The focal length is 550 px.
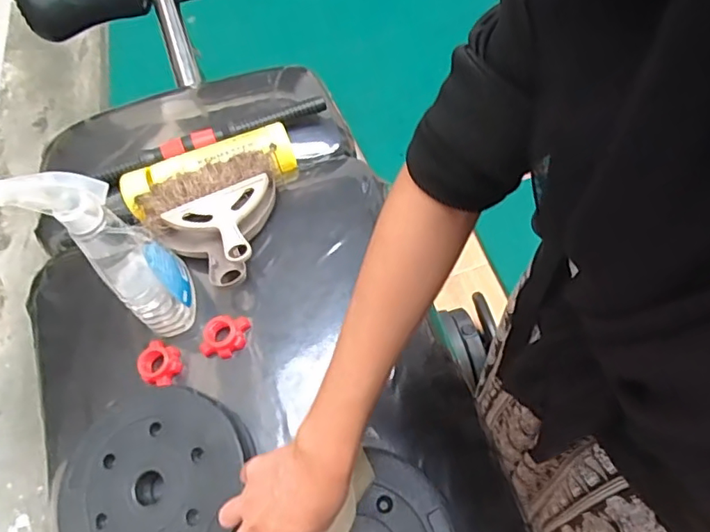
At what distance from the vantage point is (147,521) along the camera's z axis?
1.705 feet

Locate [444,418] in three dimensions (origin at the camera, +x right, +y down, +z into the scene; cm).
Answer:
(10.9, 18.4, 66.7)

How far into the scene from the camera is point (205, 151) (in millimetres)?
722

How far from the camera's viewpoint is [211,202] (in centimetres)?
66.4

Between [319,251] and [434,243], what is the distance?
0.307m

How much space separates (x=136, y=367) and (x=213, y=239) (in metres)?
0.173

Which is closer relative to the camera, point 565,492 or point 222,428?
point 222,428

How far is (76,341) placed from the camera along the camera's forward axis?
0.634 metres

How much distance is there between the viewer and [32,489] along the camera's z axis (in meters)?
1.157

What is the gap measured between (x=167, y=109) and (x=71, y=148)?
0.184 metres

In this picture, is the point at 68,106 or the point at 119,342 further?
the point at 68,106

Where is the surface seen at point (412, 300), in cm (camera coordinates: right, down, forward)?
(3.9, 2.3, 36.8)

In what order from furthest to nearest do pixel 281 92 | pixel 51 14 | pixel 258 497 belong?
pixel 51 14, pixel 281 92, pixel 258 497

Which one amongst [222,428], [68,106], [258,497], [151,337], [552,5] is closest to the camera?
[552,5]

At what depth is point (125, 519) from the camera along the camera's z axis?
20.65 inches

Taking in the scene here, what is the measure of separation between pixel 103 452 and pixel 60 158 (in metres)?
0.589

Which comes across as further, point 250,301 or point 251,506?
point 250,301

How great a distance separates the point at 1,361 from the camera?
4.329 ft

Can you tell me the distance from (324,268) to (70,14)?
0.851 metres

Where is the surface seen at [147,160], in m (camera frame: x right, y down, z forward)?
(-0.273, -0.140, 0.747)

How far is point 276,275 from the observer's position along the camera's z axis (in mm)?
636

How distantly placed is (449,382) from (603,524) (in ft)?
0.728

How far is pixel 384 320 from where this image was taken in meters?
0.370
